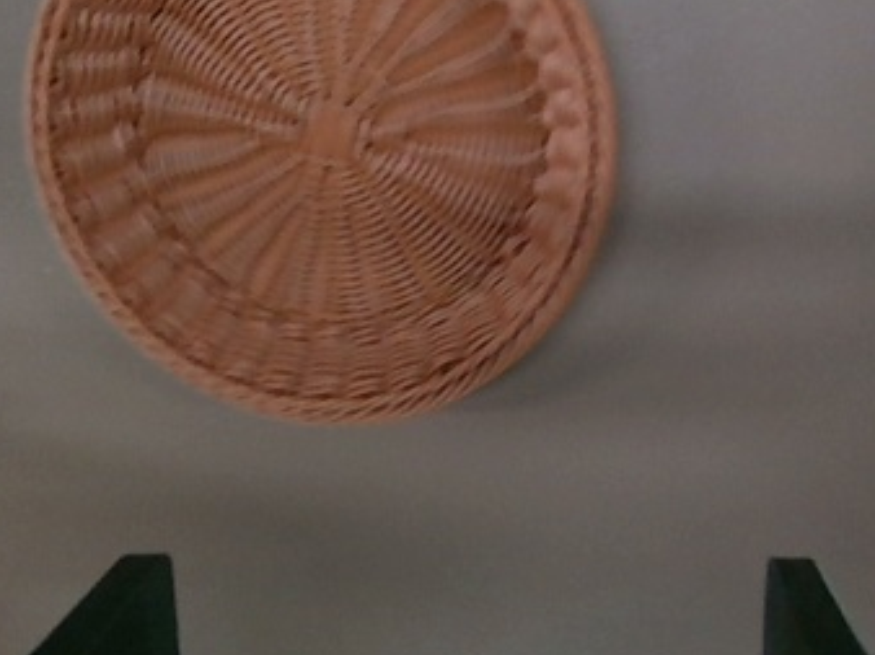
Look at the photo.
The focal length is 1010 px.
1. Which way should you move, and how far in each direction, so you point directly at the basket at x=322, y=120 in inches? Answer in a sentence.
Getting the TCP in line with the basket takes 4.2 inches left and 2.3 inches up.
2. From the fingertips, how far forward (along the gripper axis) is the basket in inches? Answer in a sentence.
The approach-axis offset between the TCP and the basket is 15.0 inches.
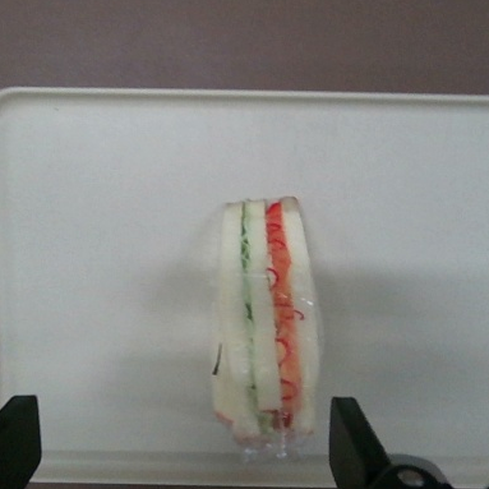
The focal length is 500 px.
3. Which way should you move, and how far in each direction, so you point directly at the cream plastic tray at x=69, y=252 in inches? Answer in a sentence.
Getting the TCP in line with the cream plastic tray takes 3.5 inches left and 0.8 inches up.
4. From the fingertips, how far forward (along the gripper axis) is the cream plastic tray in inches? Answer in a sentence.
The approach-axis offset between the TCP and the cream plastic tray is 6.7 inches.
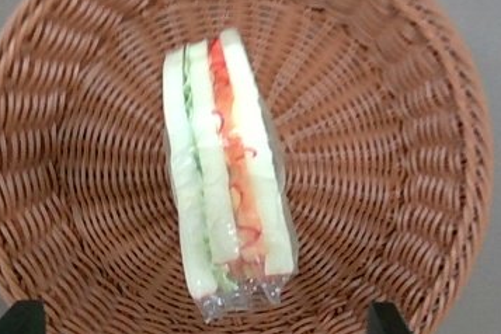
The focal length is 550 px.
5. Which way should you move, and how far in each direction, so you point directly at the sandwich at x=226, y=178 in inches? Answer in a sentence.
Getting the TCP in line with the sandwich at x=226, y=178 takes 0.1 inches right and 0.8 inches up.
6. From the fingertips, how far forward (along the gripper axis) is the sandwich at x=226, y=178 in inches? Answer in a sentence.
The approach-axis offset between the TCP and the sandwich at x=226, y=178 is 3.3 inches.
